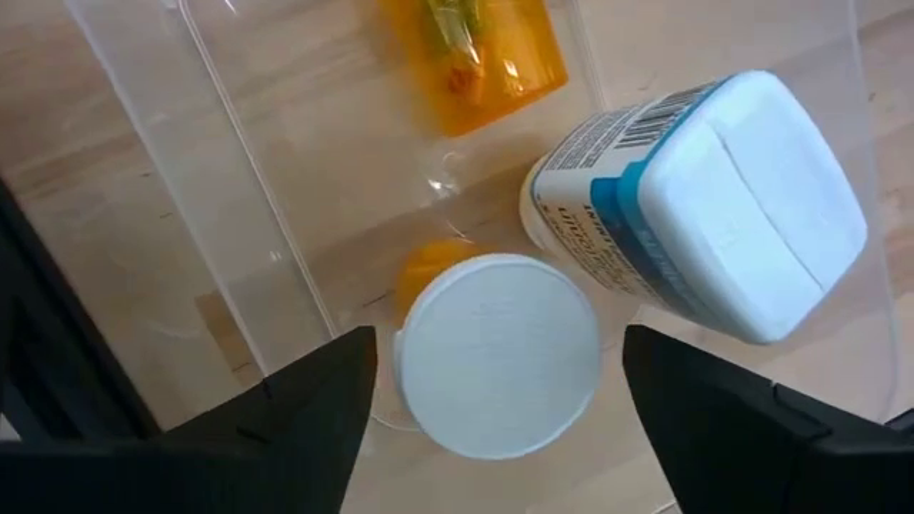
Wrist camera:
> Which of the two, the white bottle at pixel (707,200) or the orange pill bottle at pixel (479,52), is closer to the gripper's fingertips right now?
white bottle
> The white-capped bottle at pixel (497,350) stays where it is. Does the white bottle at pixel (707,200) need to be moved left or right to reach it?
left
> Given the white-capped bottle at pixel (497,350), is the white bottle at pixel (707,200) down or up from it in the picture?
up
